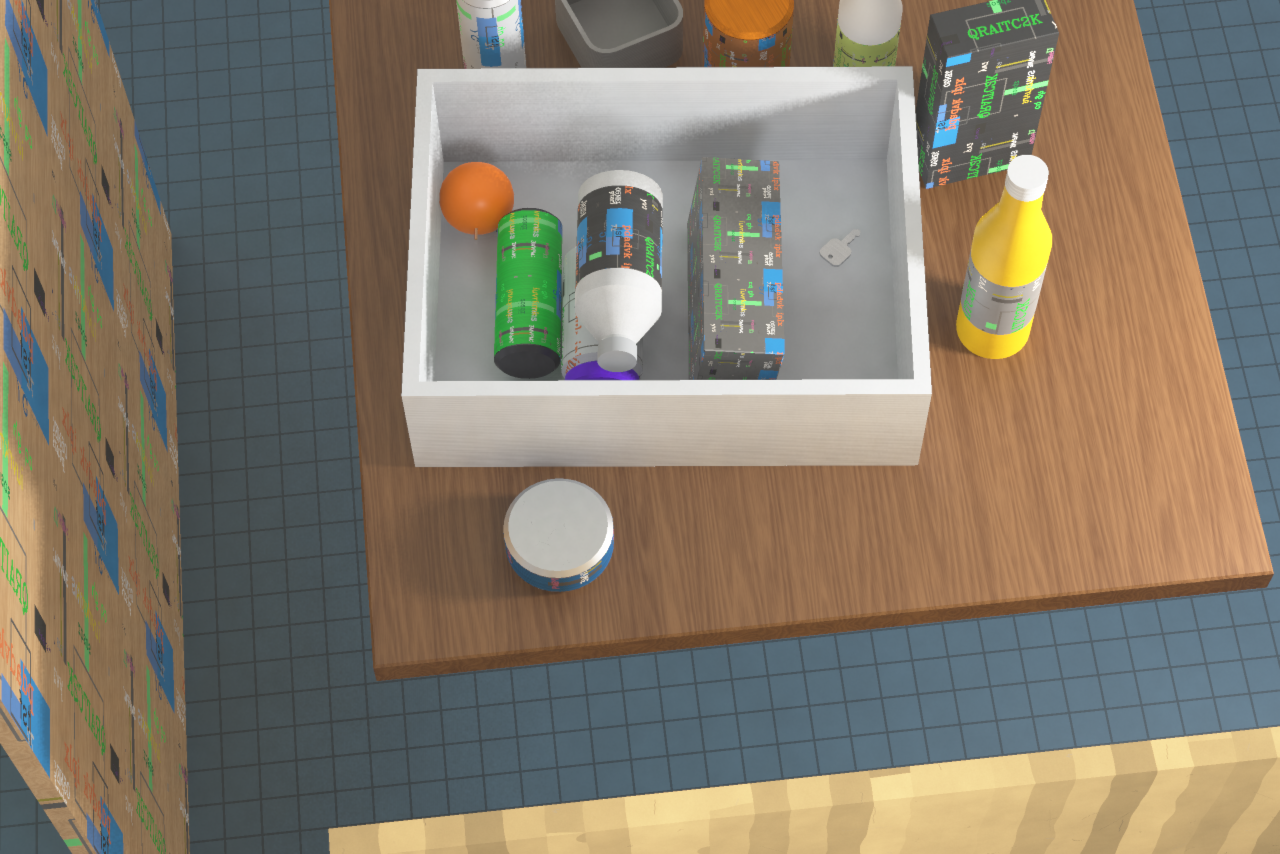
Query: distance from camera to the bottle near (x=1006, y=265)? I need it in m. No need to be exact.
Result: 2.0
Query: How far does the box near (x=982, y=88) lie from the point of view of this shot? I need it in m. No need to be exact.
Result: 2.1
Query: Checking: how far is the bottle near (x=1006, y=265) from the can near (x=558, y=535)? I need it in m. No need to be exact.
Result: 0.4
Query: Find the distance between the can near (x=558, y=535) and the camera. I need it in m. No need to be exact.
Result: 2.0
